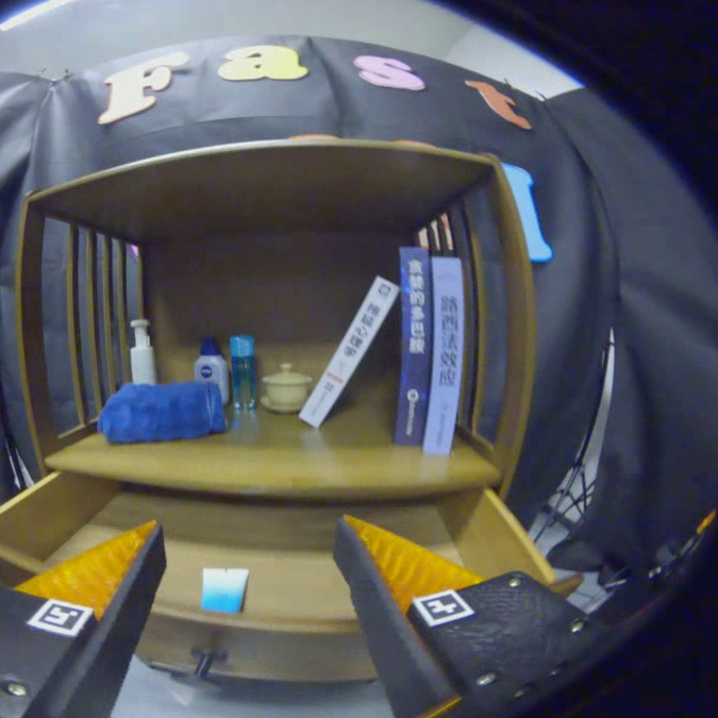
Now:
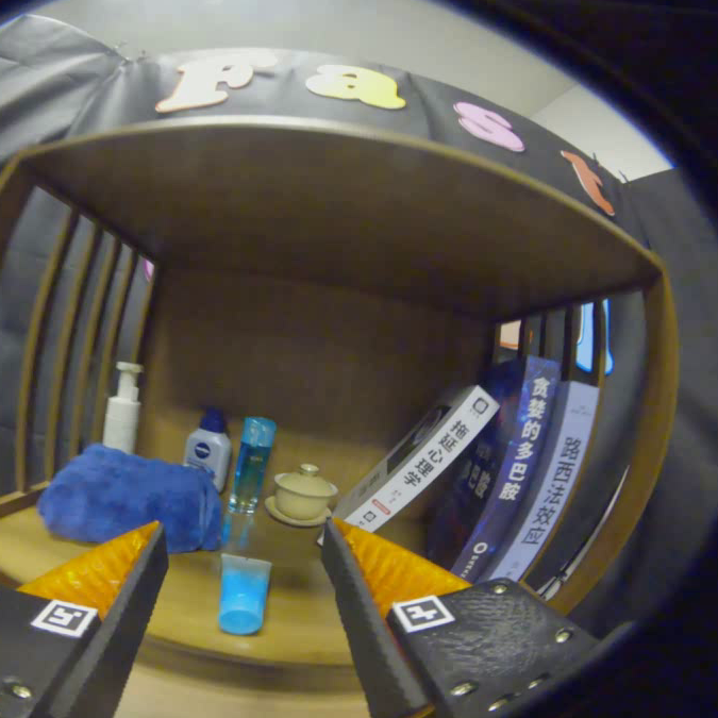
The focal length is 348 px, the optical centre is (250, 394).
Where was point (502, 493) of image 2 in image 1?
[411, 347]
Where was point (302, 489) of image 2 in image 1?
[282, 381]
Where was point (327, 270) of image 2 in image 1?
[262, 223]
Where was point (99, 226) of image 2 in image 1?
[92, 231]
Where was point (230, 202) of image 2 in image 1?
[174, 197]
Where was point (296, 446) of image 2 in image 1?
[276, 353]
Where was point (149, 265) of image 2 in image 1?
[134, 248]
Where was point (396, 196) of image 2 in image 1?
[272, 169]
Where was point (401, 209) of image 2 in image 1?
[281, 175]
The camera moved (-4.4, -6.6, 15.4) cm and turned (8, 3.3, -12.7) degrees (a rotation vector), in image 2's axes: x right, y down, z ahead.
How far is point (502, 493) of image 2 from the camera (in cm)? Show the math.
In image 1: (411, 347)
Lens distortion: too large to triangulate
Depth by eye ≈ 22.4 cm
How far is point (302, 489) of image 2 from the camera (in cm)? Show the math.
In image 1: (282, 381)
Lens distortion: too large to triangulate
Depth by eye ≈ 38.3 cm
